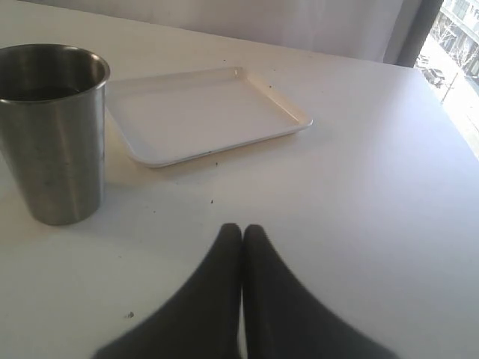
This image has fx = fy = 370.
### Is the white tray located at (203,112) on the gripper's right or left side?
Left.

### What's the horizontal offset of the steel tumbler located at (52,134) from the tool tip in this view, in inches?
4.7 in to the left.

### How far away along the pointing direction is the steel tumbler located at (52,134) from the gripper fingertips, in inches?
Approx. 5.2 in.

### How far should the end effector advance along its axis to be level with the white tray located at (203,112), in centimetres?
Approx. 37.0 cm.

